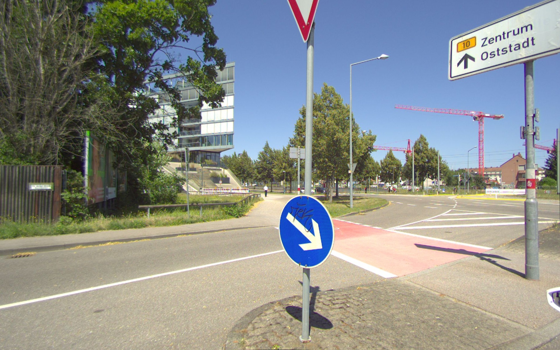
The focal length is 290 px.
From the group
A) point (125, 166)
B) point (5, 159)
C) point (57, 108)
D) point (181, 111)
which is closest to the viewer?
point (5, 159)

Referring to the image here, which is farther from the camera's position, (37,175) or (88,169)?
(88,169)

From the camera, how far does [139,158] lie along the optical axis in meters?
16.9

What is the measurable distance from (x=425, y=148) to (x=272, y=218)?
73.6 meters

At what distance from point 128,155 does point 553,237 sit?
617 inches

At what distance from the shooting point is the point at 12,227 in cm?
831

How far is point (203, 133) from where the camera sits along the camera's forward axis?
6933cm

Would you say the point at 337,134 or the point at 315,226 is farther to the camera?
the point at 337,134

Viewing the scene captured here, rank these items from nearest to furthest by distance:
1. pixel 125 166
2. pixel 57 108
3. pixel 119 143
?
pixel 57 108
pixel 119 143
pixel 125 166

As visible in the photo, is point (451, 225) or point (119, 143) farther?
point (119, 143)

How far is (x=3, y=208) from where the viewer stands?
8692mm

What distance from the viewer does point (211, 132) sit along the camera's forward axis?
6818cm

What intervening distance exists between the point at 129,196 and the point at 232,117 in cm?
4830

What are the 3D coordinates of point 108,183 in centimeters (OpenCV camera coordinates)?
(-966, 33, 1601)

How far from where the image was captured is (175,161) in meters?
62.0

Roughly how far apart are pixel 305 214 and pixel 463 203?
1385cm

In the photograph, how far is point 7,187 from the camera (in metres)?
8.74

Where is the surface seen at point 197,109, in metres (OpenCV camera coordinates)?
(-4.63, -3.54, 15.62)

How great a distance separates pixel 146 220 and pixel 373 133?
2753 cm

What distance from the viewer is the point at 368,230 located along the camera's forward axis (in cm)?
935

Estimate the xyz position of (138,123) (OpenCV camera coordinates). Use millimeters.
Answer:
(-8017, -2855, 16002)

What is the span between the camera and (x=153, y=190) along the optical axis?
2330 centimetres

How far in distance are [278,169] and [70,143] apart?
181ft
